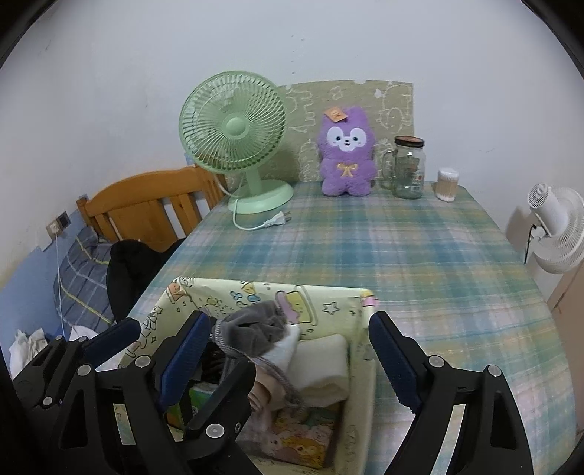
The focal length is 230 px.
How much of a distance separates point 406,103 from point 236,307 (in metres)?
0.594

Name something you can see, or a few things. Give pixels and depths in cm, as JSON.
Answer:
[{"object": "table", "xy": [402, 249], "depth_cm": 34.8}]

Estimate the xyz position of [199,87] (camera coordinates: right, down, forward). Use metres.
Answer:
(-0.168, -0.279, 0.331)

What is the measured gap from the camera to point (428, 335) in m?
0.215

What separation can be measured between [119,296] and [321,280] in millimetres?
711

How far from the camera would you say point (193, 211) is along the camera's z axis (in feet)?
2.426

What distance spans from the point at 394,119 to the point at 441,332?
0.508 metres

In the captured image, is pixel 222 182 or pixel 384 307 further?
pixel 222 182

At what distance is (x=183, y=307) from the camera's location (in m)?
0.214

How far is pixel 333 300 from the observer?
17.8 centimetres

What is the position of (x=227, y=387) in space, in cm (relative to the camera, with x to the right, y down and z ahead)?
(-2.7, 6.1, 7.7)

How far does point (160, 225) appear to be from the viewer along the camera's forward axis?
0.806 m

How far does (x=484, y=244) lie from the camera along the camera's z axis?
1.040 ft

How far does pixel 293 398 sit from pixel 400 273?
0.787 feet

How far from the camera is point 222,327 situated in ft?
0.525

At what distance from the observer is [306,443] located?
0.123 meters

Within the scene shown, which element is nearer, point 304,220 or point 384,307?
point 384,307
